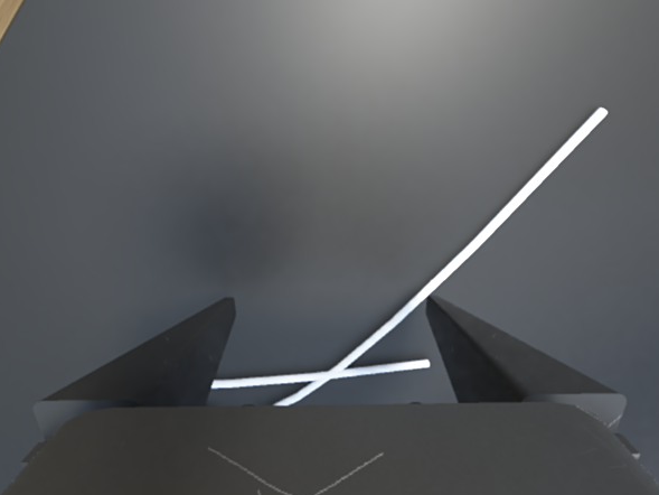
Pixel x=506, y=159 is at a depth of 5.6 in.
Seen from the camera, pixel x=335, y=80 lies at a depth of 5.1 in.
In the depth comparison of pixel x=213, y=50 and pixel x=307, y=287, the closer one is pixel x=213, y=50.
